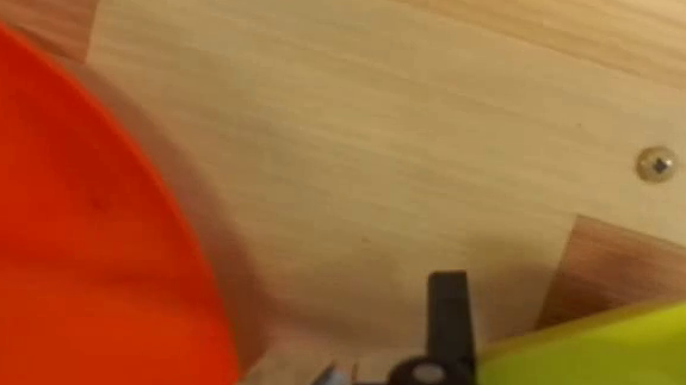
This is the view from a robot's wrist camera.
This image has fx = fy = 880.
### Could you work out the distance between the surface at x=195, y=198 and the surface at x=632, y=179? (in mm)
97 mm

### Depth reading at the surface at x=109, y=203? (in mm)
194 mm

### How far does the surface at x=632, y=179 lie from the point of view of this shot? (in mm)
186 mm

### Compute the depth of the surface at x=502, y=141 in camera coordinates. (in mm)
188 mm

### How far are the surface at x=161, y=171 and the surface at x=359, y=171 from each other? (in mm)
44 mm

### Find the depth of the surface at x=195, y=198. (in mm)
200 mm

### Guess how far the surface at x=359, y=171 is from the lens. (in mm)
194 mm

